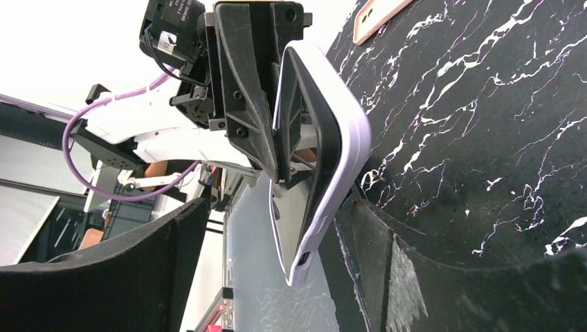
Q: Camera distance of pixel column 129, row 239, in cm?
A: 9.0 centimeters
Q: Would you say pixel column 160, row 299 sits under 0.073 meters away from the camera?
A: no
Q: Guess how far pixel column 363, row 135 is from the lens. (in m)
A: 0.103 meters
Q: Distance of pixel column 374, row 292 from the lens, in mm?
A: 111 millimeters
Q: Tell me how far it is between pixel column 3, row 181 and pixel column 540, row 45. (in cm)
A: 358.0 centimeters
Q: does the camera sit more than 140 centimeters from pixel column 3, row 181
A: yes
